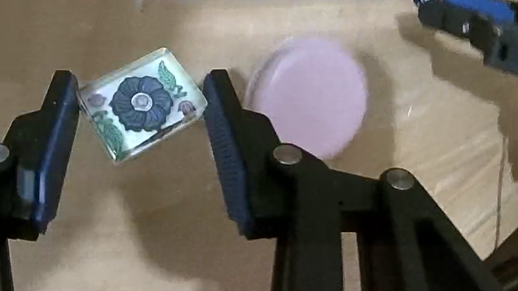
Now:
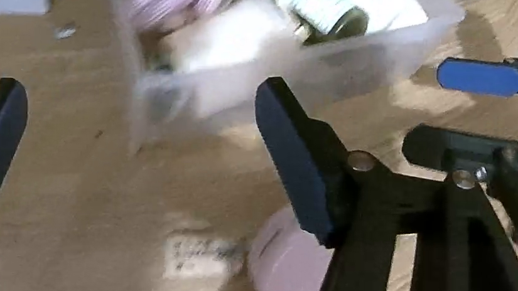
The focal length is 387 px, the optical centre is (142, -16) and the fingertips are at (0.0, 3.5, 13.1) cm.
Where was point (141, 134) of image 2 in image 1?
out of view
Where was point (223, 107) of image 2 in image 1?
out of view
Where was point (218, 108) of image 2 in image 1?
out of view
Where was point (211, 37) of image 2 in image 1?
out of view
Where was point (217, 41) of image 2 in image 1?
out of view
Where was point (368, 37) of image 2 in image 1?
out of view
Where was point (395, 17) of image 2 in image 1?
out of view
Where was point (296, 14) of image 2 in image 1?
out of view
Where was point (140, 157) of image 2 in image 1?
[146, 12]
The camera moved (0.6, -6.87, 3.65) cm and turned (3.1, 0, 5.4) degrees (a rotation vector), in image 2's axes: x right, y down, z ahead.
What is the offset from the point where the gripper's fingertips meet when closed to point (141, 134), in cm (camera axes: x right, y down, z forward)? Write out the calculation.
In image 1: out of view, so can't triangulate
Depth: about 19.8 cm
Right of the camera: about 0.0 cm
Down from the camera: about 8.1 cm
From the fingertips = (right, down, depth) - fingertips = (0.0, 8.1, 19.8) - (0.0, 3.5, 13.1) = (0.0, 4.6, 6.7) cm
Would the fingertips close on that exact spot? no
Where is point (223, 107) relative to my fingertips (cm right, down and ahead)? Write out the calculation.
In image 1: out of view, so can't triangulate
Depth: about 20.0 cm
Right of the camera: about 4.4 cm
Down from the camera: about 6.7 cm
From the fingertips = (right, down, depth) - fingertips = (4.4, 6.7, 20.0) - (0.0, 3.5, 13.1) = (4.4, 3.2, 6.9) cm
Would the fingertips close on that exact spot? no
